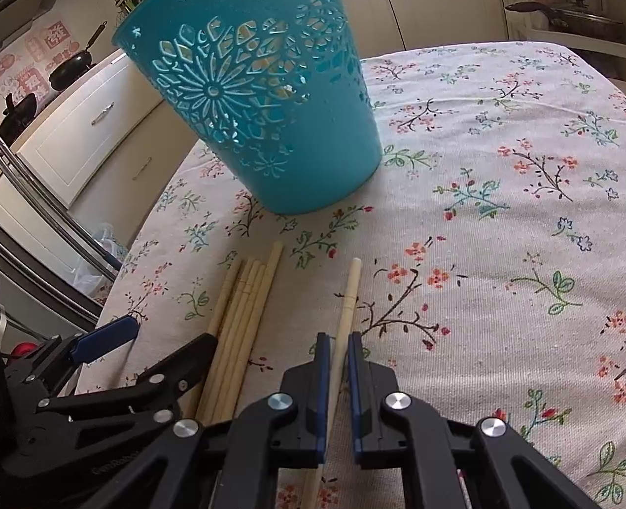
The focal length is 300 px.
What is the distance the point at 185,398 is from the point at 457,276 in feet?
0.502

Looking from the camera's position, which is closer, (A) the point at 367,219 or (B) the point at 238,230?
(A) the point at 367,219

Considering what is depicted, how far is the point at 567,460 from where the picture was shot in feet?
0.187

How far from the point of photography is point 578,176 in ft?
0.395

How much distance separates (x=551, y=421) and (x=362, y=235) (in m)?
0.129

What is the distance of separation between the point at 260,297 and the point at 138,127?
4.525 feet

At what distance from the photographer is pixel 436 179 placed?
0.165 metres

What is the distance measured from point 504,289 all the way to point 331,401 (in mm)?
87

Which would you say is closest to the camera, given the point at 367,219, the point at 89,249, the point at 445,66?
the point at 367,219

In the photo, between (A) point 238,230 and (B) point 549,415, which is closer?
(B) point 549,415

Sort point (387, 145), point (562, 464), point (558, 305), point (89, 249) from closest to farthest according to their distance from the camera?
point (562, 464)
point (558, 305)
point (387, 145)
point (89, 249)

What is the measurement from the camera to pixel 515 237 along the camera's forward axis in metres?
0.121

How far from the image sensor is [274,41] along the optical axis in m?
0.108

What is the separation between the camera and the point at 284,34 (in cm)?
10.7

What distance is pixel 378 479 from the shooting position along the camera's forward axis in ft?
0.286

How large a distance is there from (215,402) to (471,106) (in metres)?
0.265

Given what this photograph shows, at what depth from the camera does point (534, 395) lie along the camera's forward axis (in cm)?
7.9

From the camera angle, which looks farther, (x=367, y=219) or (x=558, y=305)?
(x=367, y=219)

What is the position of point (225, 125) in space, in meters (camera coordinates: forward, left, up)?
(0.140, 0.046, 0.066)

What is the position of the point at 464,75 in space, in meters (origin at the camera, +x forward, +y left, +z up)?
(0.228, -0.140, 0.176)

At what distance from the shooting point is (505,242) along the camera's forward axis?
12.2 cm

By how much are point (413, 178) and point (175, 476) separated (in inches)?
7.12

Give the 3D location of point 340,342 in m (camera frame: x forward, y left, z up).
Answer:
(0.128, -0.012, -0.038)
